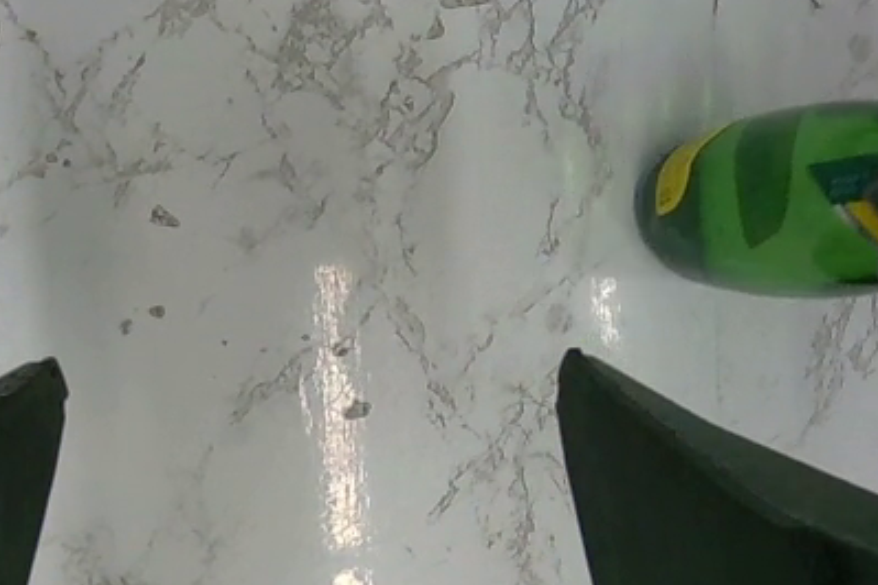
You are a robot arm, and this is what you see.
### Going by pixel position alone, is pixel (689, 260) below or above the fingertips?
above

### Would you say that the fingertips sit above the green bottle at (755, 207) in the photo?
no

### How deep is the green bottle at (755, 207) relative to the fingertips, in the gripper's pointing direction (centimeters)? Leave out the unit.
12.5

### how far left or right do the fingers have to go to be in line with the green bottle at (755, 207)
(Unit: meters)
right by 0.154

